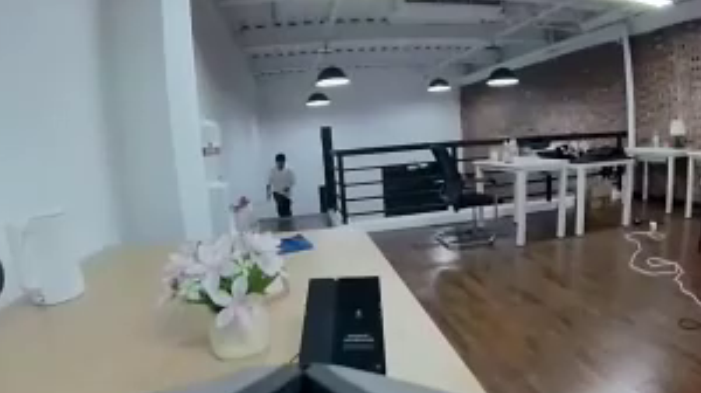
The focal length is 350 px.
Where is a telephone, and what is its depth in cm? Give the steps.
Pixel: (346, 321)
Edge pixels: (302, 325), (382, 325)
Apparent size = 382 - 302 = 80 px
Physical size: about 11.4 cm
Depth = focal length * physical size / apparent size = 350 * 11.4 / 80 = 49.9 cm
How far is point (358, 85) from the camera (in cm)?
529.3
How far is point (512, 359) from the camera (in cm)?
143.4
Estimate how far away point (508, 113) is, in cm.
535.3
